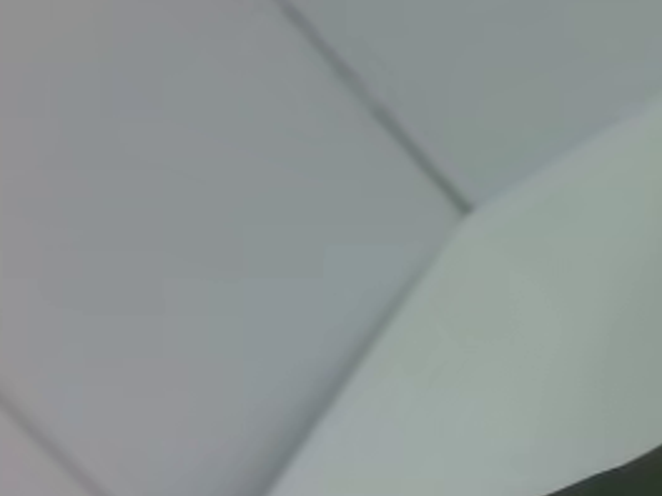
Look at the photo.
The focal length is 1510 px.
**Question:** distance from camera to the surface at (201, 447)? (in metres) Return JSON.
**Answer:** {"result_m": 1.077}

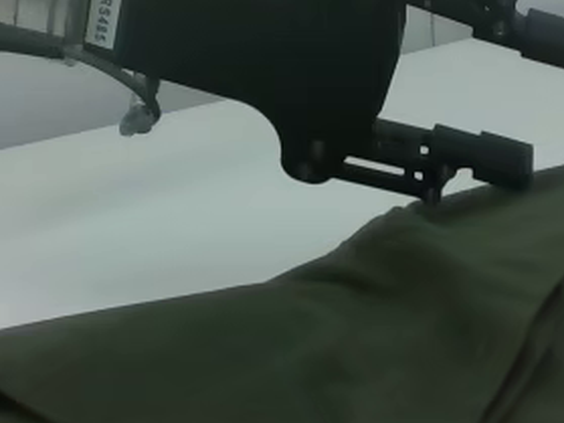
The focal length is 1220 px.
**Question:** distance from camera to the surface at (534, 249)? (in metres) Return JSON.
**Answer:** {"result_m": 0.541}

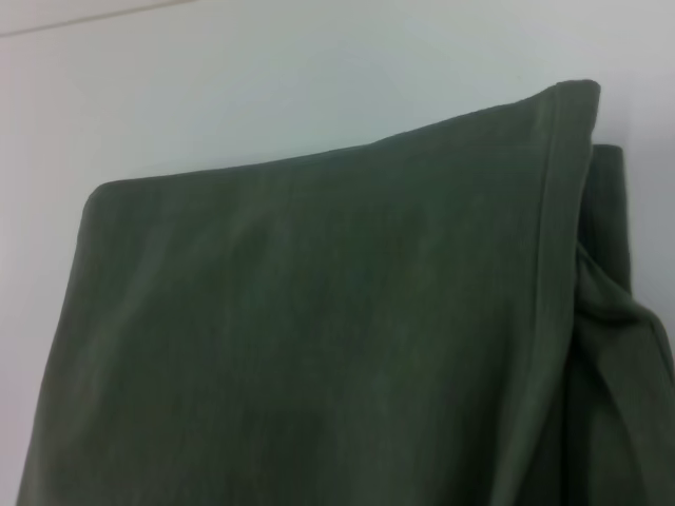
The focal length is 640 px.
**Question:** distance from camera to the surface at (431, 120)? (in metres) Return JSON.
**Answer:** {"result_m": 0.295}

